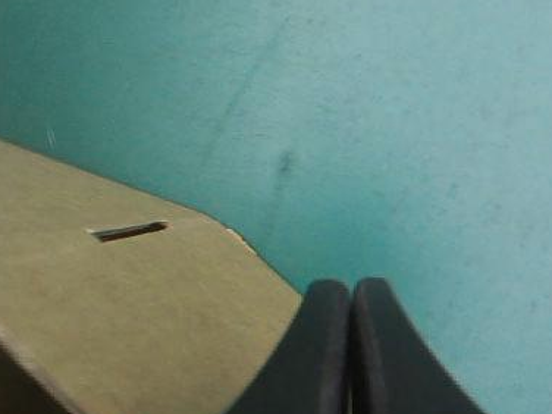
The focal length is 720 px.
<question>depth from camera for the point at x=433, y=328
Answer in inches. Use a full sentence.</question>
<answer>The point at x=433, y=328 sits 11.2 inches from the camera.</answer>
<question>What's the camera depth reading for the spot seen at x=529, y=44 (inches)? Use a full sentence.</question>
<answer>Relative to the camera, the spot seen at x=529, y=44 sits at a depth of 11.1 inches.</answer>
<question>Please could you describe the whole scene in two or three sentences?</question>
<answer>A brown, cardboard-like piece with a narrow dark slot fills the lower left of the view. Behind it is a teal surface with some faint marks and speckles. Two dark gripper fingers, close together, reach in from the bottom edge.</answer>
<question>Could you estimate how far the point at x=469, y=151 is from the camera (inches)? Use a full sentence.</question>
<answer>In camera coordinates, the point at x=469, y=151 has a depth of 11.2 inches.</answer>
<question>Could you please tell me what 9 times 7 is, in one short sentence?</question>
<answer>Nine times seven is 63.</answer>
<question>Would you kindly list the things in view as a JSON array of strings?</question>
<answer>["brown cardboard-like piece with a slot", "teal surface with faint marks", "dark gripper fingers"]</answer>
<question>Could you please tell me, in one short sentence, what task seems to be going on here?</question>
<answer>The gripper seems to be near a piece of brown cardboard, perhaps to handle it, but the exact task isn't clear.</answer>
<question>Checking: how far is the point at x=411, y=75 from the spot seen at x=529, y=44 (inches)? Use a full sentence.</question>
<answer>Measured in 3D, the distance from the point at x=411, y=75 to the spot seen at x=529, y=44 is 1.9 inches.</answer>
